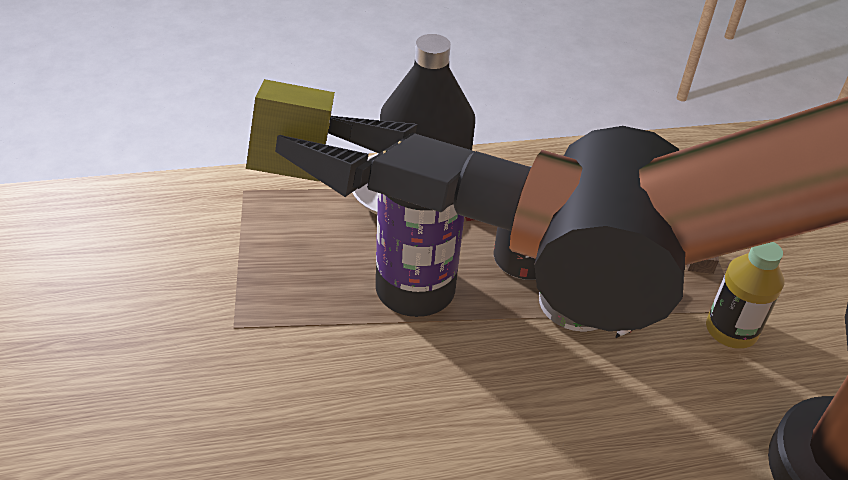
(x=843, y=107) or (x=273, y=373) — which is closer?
(x=843, y=107)

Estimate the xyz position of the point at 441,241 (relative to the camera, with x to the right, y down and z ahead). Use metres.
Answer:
(0.017, 0.001, 0.917)

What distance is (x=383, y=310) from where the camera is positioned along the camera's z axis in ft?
3.261

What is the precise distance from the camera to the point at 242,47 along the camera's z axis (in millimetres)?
2592

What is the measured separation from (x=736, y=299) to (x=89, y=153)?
173.6 centimetres

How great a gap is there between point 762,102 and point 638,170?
2055 mm

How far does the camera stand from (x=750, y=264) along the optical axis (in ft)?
3.037

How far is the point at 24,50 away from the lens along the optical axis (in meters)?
2.524

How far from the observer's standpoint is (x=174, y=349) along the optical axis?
3.097 ft

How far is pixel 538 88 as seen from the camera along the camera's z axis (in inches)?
99.68

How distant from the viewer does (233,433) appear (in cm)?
87.8

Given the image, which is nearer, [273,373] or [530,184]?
[530,184]

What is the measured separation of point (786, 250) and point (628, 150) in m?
0.504

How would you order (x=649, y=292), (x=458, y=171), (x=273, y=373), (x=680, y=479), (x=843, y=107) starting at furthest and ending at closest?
(x=273, y=373) → (x=680, y=479) → (x=458, y=171) → (x=649, y=292) → (x=843, y=107)

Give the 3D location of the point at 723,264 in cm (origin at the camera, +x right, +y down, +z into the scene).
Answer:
(34.5, 2.8, 107.3)

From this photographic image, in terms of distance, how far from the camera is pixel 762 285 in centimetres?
92.3

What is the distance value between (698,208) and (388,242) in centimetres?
37.2
